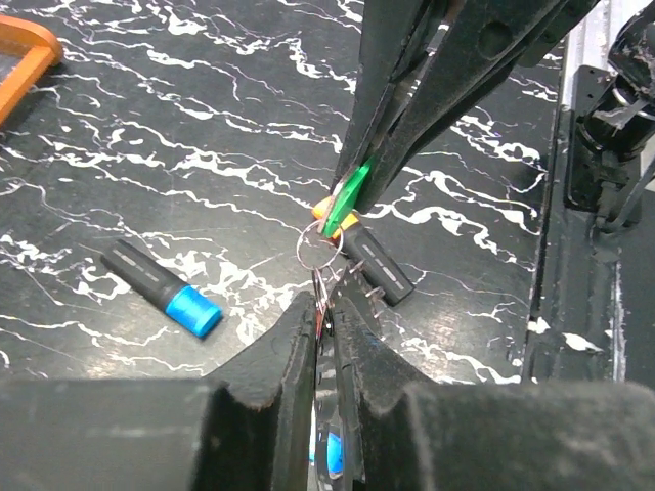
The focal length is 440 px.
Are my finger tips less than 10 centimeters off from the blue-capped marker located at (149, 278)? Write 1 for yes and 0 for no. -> 0
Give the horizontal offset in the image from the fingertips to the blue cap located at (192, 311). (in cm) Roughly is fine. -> left by 10 centimeters
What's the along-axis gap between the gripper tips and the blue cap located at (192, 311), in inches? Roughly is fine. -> approximately 4 inches
